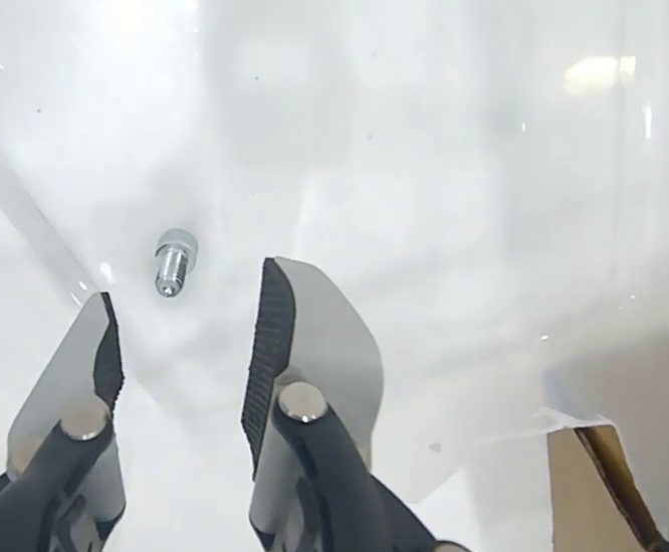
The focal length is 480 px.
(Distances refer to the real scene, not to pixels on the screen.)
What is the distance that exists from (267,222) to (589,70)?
0.094m

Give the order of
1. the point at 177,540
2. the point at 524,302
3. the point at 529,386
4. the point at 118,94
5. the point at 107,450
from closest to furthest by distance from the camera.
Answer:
the point at 107,450 < the point at 118,94 < the point at 524,302 < the point at 529,386 < the point at 177,540

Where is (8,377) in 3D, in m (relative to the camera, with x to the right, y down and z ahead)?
(-0.131, 0.044, 0.171)

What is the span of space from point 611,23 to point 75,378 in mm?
151

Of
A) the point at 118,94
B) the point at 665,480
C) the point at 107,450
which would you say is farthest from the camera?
the point at 665,480

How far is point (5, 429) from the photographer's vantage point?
0.191m

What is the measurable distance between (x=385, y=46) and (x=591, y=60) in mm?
53

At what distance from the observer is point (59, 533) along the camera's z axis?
0.202 ft

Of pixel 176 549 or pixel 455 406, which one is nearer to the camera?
pixel 455 406

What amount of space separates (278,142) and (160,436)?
0.144m

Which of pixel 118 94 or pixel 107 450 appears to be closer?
pixel 107 450

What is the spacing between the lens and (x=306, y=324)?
104 mm

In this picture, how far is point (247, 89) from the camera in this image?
4.97 inches

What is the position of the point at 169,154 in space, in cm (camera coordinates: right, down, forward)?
(-4.7, -3.3, 13.2)

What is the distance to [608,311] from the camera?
0.638ft

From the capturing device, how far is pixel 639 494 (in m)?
0.147

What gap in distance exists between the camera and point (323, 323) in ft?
0.349

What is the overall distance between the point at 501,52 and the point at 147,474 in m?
0.220

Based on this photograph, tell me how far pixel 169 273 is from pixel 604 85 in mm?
131

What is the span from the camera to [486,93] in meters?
0.140

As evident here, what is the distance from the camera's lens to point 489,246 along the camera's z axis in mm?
170

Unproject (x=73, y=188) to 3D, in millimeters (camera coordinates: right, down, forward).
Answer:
(-78, -25, 131)

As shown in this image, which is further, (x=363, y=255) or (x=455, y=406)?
(x=455, y=406)
